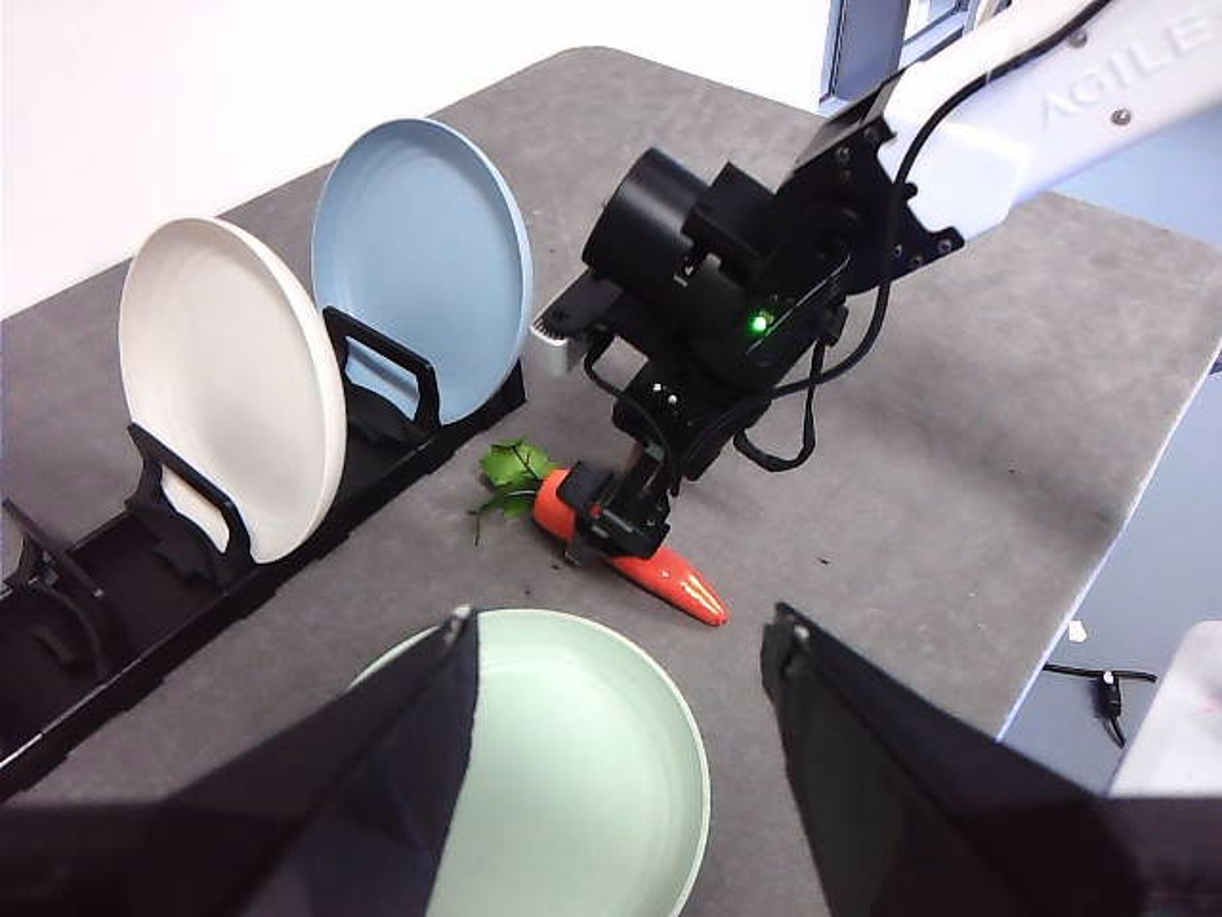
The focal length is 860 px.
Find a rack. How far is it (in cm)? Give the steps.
Position in the image: (121, 621)
Edges: (137, 424), (270, 596)
Apparent span = sqrt((270 - 137)^2 + (596 - 424)^2) = 217 px
Physical span: about 13.4 cm
Distance = focal length * physical span / apparent span = 860 * 13.4 / 217 = 53.1 cm
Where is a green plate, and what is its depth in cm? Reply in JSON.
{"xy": [583, 801], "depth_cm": 42.6}
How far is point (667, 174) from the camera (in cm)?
37.4
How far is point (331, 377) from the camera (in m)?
0.449
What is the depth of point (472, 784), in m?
0.439
